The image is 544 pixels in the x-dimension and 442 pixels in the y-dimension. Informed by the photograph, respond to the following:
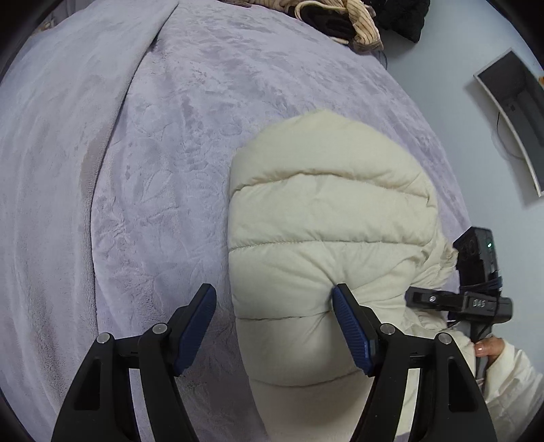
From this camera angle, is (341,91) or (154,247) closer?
(154,247)

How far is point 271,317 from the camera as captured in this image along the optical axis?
118 millimetres

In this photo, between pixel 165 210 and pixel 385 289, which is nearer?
pixel 385 289

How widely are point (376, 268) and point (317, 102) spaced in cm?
26.8

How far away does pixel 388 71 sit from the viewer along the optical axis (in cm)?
110.6

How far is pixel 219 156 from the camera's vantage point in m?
0.202

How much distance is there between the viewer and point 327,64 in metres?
0.343

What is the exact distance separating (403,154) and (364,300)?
0.391ft

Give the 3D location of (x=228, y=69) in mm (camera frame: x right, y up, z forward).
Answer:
(-67, 242, 236)

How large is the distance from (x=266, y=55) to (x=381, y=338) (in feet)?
1.398

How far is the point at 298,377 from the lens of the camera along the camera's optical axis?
10.3 centimetres

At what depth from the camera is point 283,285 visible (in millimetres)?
116

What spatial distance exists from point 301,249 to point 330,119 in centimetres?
10.3

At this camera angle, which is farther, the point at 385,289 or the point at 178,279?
the point at 178,279

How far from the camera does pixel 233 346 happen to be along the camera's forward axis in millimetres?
160

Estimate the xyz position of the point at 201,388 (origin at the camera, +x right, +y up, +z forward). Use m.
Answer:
(-0.063, -0.135, 0.138)

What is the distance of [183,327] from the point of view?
2.97 inches
